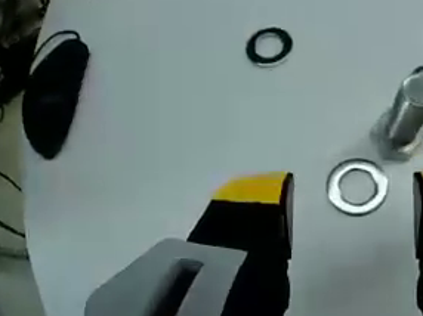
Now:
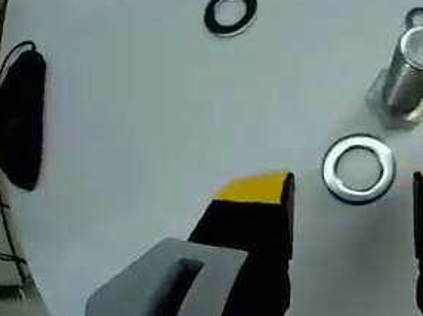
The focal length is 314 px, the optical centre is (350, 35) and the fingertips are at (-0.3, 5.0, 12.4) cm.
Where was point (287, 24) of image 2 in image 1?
[315, 64]
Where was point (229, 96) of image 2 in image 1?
[258, 116]
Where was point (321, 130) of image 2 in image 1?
[330, 153]
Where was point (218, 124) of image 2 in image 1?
[243, 137]
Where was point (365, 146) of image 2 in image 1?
[364, 169]
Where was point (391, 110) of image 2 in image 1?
[391, 142]
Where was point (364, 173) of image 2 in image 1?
[362, 191]
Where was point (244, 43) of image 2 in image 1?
[277, 75]
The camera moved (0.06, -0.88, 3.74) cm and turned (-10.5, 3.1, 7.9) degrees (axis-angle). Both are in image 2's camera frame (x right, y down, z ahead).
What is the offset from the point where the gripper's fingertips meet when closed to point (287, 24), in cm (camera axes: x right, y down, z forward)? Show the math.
In image 1: (315, 64)
Lens distortion: too large to triangulate
Estimated depth: about 18.4 cm
Right of the camera = (x - centre x) * depth / focal length = (287 - 350) * 18.4 / 314 = -3.7 cm
Down from the camera = (y - centre y) * depth / focal length = (24 - 35) * 18.4 / 314 = -0.6 cm
Offset = (right, down, depth) - fingertips = (-3.7, -0.6, 18.4) - (-0.3, 5.0, 12.4) = (-3.4, -5.6, 6.0) cm
If I closed now, would that point be between the fingertips? no
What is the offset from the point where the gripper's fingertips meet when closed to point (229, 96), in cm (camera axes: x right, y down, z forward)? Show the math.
In image 1: (258, 116)
Lens distortion: too large to triangulate
Estimated depth: about 16.2 cm
Right of the camera: about -6.6 cm
Down from the camera: about 3.4 cm
Offset = (right, down, depth) - fingertips = (-6.6, 3.4, 16.2) - (-0.3, 5.0, 12.4) = (-6.3, -1.6, 3.8) cm
If I closed now, would that point be between the fingertips? no
